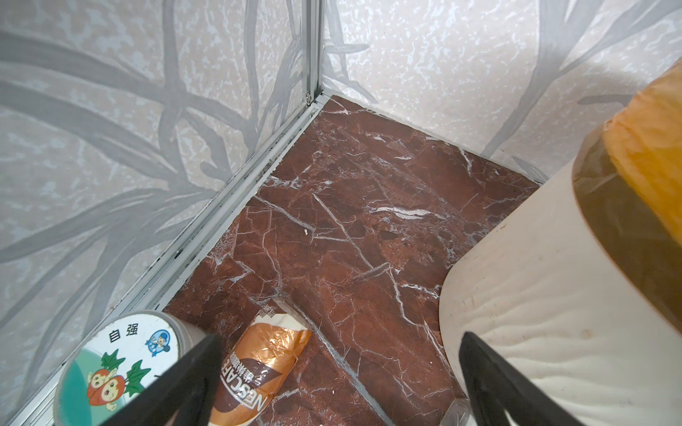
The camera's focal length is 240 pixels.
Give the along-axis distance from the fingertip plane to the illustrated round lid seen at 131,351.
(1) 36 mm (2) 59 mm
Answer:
2
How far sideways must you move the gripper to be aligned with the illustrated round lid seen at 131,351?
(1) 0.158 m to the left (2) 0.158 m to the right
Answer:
1
